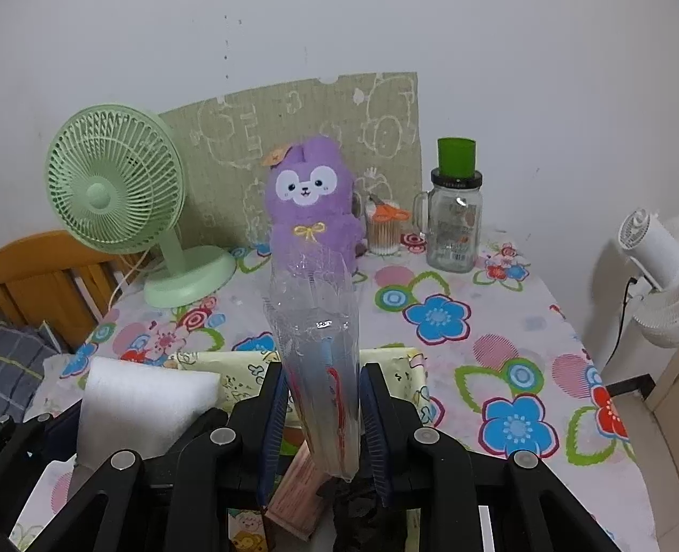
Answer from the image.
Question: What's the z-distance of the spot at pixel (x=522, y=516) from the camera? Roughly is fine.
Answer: 5 centimeters

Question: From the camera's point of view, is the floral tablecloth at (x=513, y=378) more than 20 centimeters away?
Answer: yes

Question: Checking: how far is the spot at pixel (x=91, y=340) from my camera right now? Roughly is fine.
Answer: 41 centimeters

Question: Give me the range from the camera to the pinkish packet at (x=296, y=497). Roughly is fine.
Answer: 19 centimeters

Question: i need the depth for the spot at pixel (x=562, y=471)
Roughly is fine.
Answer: 20 centimeters

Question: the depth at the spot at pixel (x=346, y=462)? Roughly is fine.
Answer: 13 centimeters

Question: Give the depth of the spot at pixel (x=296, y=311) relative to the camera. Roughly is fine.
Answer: 8 centimeters

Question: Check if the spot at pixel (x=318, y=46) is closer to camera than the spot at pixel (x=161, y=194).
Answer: no

